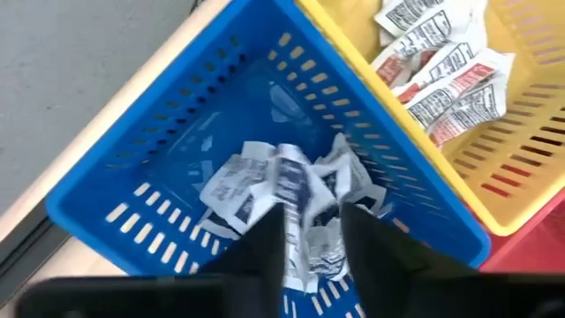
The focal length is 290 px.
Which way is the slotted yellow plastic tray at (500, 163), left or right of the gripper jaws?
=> Right
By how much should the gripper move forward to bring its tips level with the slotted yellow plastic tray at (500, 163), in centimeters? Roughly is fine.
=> 5 cm
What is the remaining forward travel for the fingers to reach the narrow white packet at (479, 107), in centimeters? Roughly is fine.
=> 7 cm
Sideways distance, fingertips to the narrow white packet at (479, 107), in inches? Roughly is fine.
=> Right: 4 in
